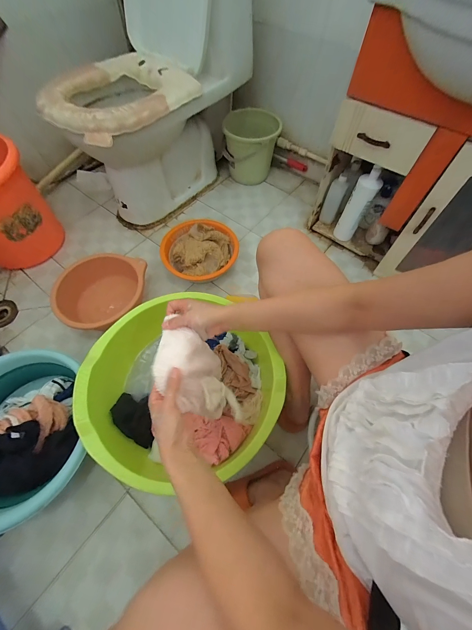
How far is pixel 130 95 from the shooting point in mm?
843

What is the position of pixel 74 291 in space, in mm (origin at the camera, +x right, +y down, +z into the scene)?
(-514, -74, 769)

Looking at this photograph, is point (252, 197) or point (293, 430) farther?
point (252, 197)

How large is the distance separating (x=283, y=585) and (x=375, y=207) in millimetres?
1018

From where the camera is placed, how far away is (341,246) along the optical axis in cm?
96.2

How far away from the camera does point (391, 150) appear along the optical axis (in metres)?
0.620

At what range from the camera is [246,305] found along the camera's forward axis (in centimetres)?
41.4

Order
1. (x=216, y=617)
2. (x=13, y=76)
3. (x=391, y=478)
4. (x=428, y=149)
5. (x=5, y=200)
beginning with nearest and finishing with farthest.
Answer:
1. (x=391, y=478)
2. (x=216, y=617)
3. (x=428, y=149)
4. (x=5, y=200)
5. (x=13, y=76)

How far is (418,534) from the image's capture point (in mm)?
183

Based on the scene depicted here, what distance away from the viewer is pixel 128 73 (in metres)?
0.761

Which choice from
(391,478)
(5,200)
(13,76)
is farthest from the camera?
(13,76)

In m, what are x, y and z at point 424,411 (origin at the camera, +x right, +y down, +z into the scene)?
(0.175, 0.090, 0.224)

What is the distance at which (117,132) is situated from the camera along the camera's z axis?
0.628 metres

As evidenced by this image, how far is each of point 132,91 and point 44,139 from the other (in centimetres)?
48.0

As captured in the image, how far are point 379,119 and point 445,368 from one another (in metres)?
0.649

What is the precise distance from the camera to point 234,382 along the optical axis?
2.042 feet

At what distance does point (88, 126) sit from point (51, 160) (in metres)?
0.655

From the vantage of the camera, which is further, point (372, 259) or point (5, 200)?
point (372, 259)

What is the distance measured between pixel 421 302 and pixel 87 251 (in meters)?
1.059

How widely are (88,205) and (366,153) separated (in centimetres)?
107.8

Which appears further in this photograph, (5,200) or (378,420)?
(5,200)

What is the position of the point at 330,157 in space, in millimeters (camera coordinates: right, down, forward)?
(289, -482, 739)

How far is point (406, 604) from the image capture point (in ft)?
0.628
